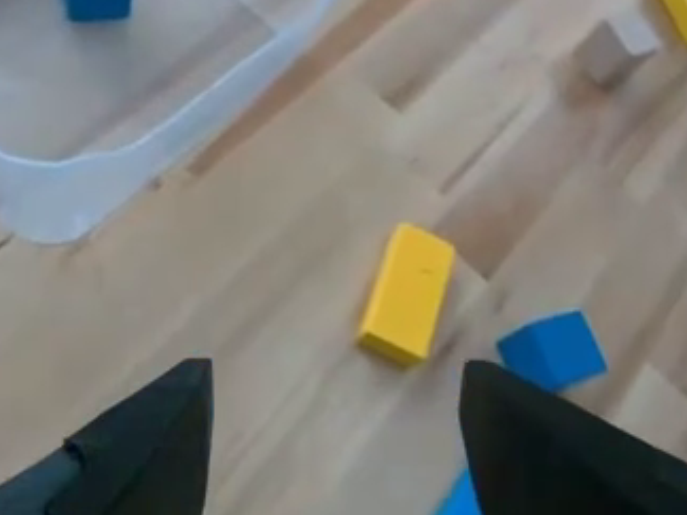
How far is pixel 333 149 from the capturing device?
347mm

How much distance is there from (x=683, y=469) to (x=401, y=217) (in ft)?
0.896

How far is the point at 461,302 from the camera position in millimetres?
336

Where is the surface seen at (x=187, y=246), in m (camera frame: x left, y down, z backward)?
(0.069, -0.005, -0.297)

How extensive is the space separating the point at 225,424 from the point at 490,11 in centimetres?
30.0

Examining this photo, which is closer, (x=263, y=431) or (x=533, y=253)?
(x=263, y=431)

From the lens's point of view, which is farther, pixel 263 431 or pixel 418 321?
pixel 418 321

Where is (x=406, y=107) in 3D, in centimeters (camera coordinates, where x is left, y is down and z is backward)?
(-3.2, -8.0, -37.4)

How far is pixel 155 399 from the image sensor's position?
86 millimetres

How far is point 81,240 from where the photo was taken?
28.2 centimetres

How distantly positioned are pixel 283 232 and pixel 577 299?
15.8 centimetres

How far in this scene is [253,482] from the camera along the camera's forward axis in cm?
26.7

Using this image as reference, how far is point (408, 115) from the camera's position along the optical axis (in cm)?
37.2

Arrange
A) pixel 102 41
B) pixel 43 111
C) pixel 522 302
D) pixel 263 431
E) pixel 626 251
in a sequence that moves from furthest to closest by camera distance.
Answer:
pixel 626 251
pixel 522 302
pixel 102 41
pixel 43 111
pixel 263 431

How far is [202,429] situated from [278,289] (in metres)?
0.213

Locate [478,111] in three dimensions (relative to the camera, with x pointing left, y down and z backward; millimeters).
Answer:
(-73, -81, -391)

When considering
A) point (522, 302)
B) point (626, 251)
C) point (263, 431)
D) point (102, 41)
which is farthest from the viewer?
point (626, 251)

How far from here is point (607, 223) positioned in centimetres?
39.0

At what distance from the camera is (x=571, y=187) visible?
0.392 m

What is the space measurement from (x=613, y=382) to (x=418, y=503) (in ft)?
0.410

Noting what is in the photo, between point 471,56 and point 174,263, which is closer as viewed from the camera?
point 174,263

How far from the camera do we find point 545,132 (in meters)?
0.403

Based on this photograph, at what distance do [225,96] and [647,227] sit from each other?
0.248m
